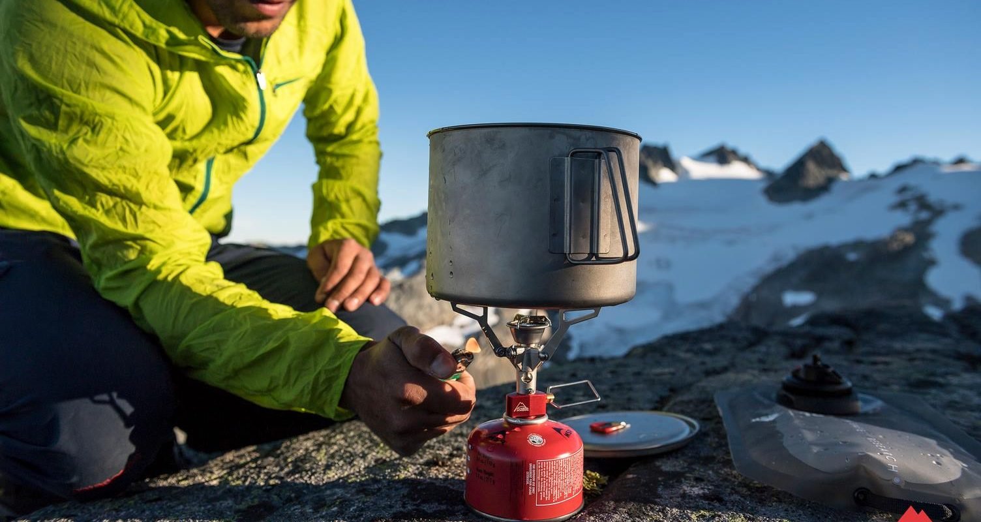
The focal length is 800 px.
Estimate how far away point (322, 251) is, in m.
1.001
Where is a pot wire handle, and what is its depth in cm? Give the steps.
Pixel: (595, 211)
Edge pixels: (601, 148), (604, 264)
Span in pixels = sqrt((604 - 601)^2 + (264 - 148)^2) = 116 px
Real span: about 8.3 cm
Depth = focal length * real span / span in pixels = 800 * 8.3 / 116 = 57.2 cm
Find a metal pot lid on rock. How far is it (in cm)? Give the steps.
Pixel: (632, 432)
Edge pixels: (563, 422), (698, 432)
Span in pixels = sqrt((698 - 563)^2 + (432 - 422)^2) = 135 px
Real span: about 13.5 cm
Depth = focal length * real span / span in pixels = 800 * 13.5 / 135 = 80.0 cm
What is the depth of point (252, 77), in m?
0.835
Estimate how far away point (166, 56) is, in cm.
78.1
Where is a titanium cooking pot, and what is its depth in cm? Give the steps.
Pixel: (531, 216)
Edge pixels: (430, 214), (636, 218)
Span in pixels = sqrt((636 - 430)^2 + (218 - 214)^2) = 206 px
Real span: about 14.9 cm
Depth = focal length * real span / span in pixels = 800 * 14.9 / 206 = 57.9 cm
